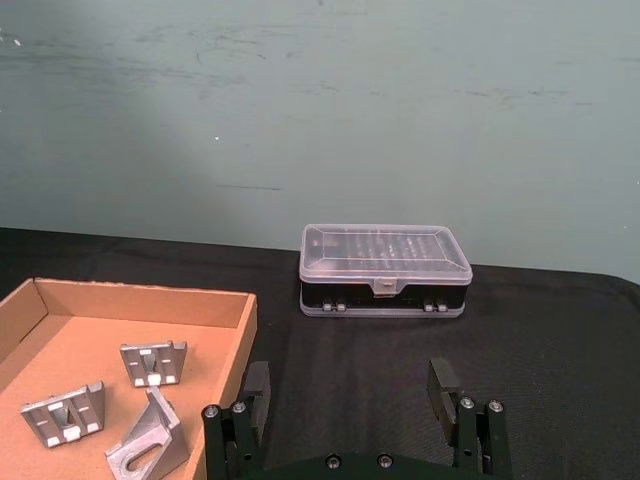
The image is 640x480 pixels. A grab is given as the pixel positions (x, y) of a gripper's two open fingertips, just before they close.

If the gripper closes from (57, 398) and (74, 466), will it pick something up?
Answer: Yes

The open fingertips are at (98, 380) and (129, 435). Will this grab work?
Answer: No

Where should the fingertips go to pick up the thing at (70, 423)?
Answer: [[18, 426], [124, 415]]

